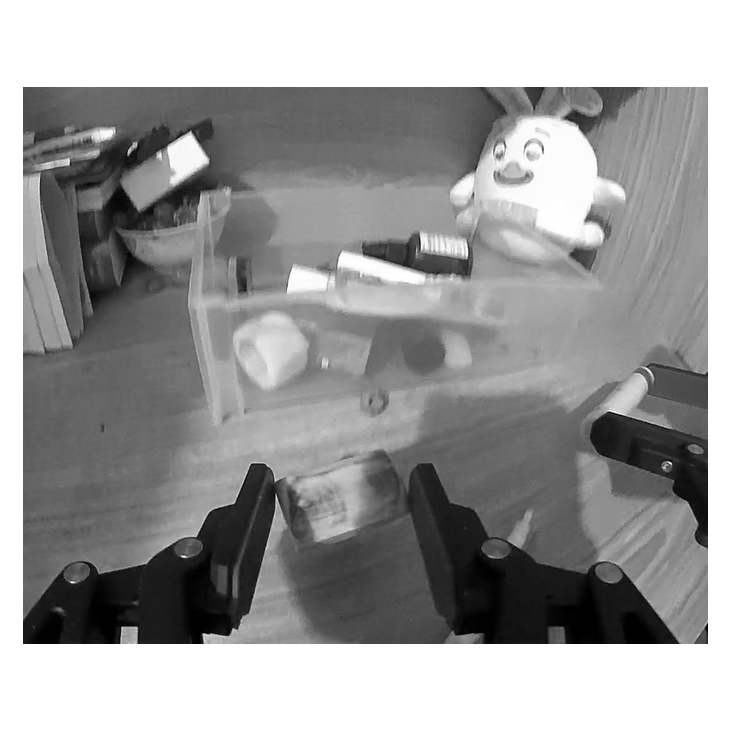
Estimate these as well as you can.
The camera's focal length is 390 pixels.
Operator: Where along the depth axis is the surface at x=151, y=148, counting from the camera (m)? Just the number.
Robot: 0.233
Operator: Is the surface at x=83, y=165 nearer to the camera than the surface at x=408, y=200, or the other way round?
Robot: surface at x=83, y=165
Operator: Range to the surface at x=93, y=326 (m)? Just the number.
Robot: 0.248
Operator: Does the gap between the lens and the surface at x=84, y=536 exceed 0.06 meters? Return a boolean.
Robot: True
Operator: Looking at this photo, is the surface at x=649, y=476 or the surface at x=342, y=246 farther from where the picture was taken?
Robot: surface at x=342, y=246
